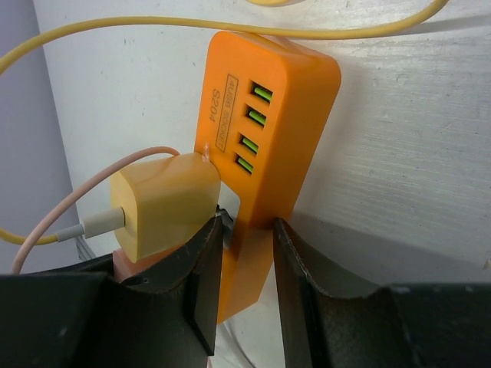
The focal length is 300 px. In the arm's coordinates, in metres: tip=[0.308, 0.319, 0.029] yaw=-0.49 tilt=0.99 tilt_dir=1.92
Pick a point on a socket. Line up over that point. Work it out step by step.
Socket: at (275, 116)
Spot straight below the gripper: (248, 225)
Error right in the picture ≈ 0.027 m
Error up in the picture ≈ 0.054 m
Picture right, in the arm's axes = (cos(yaw), sin(yaw)) = (cos(-0.49), sin(-0.49)) = (0.882, -0.471)
Picture up, in the arm's axes = (-sin(yaw), cos(yaw)) = (0.471, 0.882)
Move = error right × picture right + error up × picture up = 0.027 × (0.882, -0.471) + 0.054 × (0.471, 0.882) = (0.049, 0.035) m
Target = tip + move = (0.308, 0.319) + (0.049, 0.035) = (0.357, 0.354) m
Length of the move = √(0.049² + 0.035²) = 0.060 m
Lined up to begin with (within 0.02 m)? 0.060 ≥ 0.02, so no
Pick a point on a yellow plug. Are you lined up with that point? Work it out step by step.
Yellow plug: at (164, 198)
Spot straight below the gripper: (248, 225)
Error right in the picture ≈ -0.007 m
Error up in the picture ≈ 0.020 m
Picture right, in the arm's axes = (cos(yaw), sin(yaw)) = (cos(-0.49), sin(-0.49)) = (0.882, -0.471)
Picture up, in the arm's axes = (-sin(yaw), cos(yaw)) = (0.471, 0.882)
Move = error right × picture right + error up × picture up = -0.007 × (0.882, -0.471) + 0.020 × (0.471, 0.882) = (0.003, 0.021) m
Target = tip + move = (0.308, 0.319) + (0.003, 0.021) = (0.311, 0.340) m
Length of the move = √(0.003² + 0.021²) = 0.021 m
Lined up (within 0.02 m)? 0.021 ≥ 0.02, so no
